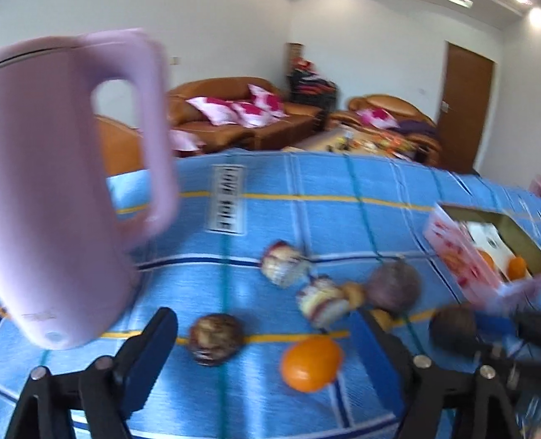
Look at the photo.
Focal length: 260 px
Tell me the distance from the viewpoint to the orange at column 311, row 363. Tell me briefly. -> The orange at column 311, row 363 lies at roughly 5.1 inches from the camera.
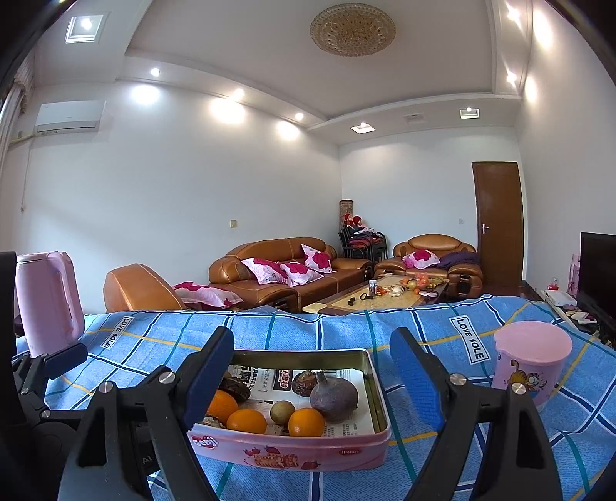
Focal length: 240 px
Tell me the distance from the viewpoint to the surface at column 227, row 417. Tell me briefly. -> The surface at column 227, row 417 lies at roughly 7.5 inches from the camera.
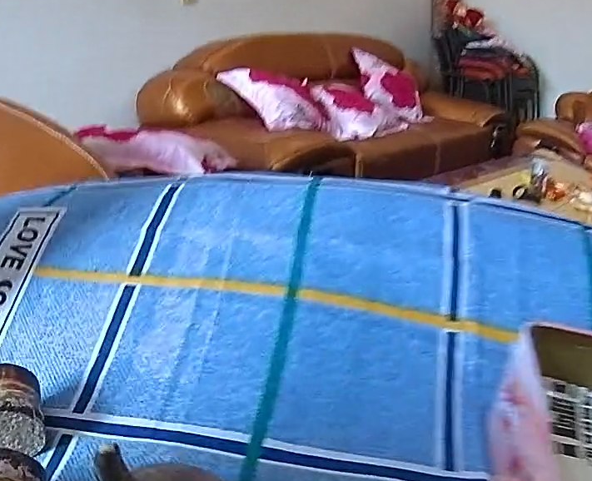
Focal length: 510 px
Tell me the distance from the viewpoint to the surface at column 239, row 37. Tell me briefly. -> The surface at column 239, row 37 lies at roughly 98.3 inches from the camera.
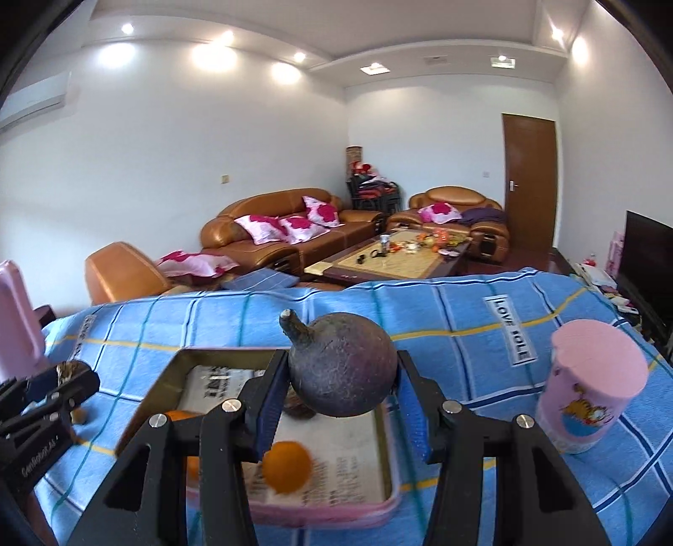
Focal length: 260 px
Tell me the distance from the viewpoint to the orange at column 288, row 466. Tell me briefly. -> The orange at column 288, row 466 lies at roughly 5.4 inches from the camera.
